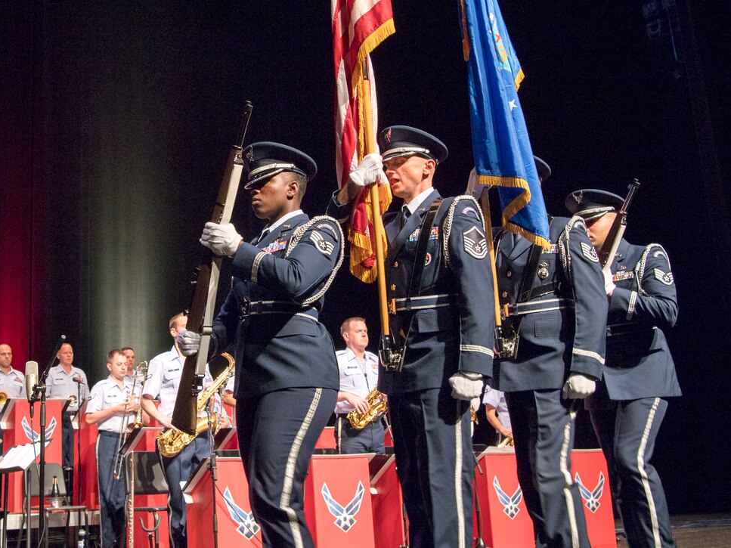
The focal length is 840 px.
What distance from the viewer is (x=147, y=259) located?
1043cm

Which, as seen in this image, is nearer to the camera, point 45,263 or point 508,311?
point 508,311

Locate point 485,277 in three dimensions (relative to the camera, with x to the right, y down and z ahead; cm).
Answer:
(46, 1, 321)

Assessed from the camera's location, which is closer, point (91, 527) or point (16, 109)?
point (91, 527)

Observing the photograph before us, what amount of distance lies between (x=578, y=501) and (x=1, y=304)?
942 cm

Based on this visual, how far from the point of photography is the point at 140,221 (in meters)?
10.5

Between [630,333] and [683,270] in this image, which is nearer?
[630,333]

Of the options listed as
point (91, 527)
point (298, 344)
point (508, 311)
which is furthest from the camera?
point (91, 527)

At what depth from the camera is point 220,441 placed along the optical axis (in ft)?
24.1

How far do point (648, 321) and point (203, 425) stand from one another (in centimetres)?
419

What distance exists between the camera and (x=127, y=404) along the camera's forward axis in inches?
316

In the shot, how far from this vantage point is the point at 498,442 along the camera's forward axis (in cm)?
880

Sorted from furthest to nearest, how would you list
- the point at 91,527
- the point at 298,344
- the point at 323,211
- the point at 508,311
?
the point at 323,211, the point at 91,527, the point at 508,311, the point at 298,344

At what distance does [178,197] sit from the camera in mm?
10466

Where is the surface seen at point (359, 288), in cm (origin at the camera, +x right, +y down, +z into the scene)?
(-7, 18, 1028)

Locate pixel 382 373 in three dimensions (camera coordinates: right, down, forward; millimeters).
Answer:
(69, 394, 3335)

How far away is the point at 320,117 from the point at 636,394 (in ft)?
23.4

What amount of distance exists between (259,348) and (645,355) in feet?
7.04

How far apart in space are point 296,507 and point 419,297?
0.94 metres

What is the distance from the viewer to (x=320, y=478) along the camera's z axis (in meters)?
5.00

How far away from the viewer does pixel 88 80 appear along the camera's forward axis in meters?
10.5

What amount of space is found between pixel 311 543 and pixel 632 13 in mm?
7972

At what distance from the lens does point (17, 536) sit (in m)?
7.65
